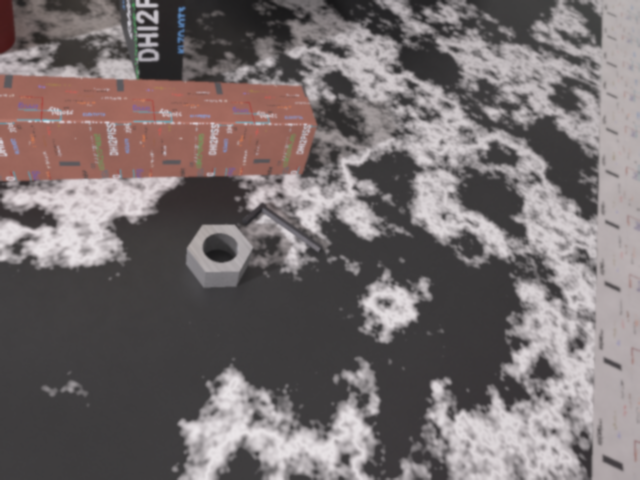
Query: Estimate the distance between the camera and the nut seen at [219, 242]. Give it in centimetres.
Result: Close to 30.5 cm.
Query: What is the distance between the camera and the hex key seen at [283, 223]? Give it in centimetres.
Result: Roughly 32.9 cm from the viewpoint.
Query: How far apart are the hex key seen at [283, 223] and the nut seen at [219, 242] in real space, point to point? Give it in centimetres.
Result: It's about 4.5 cm.
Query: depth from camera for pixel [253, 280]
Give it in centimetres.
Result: 30.4 cm, roughly.
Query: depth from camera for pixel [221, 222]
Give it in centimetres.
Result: 32.3 cm or so.
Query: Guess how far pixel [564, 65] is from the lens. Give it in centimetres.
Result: That's 55.1 cm.
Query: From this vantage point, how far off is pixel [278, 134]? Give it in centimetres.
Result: Estimated at 32.5 cm.
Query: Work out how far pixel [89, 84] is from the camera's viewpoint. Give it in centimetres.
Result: That's 29.8 cm.
